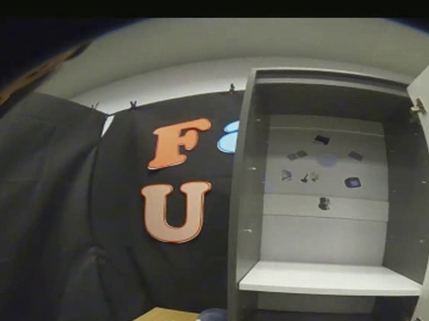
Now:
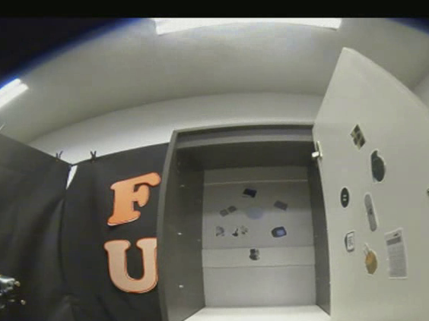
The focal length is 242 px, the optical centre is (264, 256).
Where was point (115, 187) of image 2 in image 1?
[158, 132]
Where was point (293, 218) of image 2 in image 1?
[369, 170]
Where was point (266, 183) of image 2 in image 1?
[340, 132]
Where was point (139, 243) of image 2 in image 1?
[184, 187]
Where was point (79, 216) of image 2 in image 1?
[114, 162]
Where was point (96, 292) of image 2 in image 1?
[126, 243]
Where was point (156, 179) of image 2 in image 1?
[207, 124]
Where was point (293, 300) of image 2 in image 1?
[361, 259]
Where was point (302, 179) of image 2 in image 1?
[378, 134]
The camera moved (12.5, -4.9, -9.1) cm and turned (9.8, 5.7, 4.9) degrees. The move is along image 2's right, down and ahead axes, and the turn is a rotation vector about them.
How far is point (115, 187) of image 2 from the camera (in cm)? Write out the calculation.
In image 1: (158, 132)
Lens distortion: too large to triangulate
Depth ~ 90.1 cm
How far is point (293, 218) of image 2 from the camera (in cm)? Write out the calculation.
In image 1: (369, 170)
Lens distortion: too large to triangulate
Depth ~ 79.7 cm
